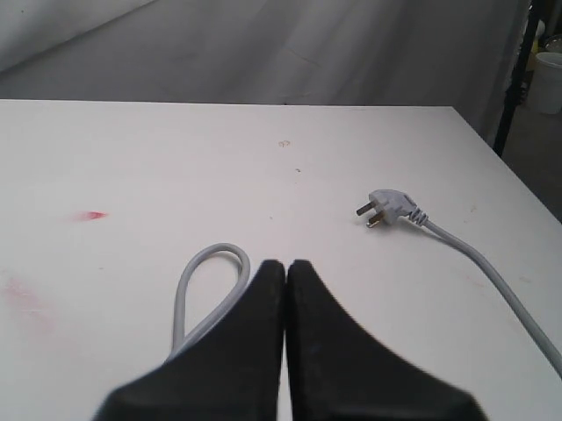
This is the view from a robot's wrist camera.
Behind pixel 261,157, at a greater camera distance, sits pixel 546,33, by 200.1 cm.
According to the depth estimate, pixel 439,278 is 37.7 cm from the camera.
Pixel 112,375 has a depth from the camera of 28.9 cm.
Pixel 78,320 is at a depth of 32.5 cm.
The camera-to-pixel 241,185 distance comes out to 48.6 cm.
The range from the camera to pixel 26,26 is 82.5 cm.
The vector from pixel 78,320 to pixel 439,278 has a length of 29.3 cm.
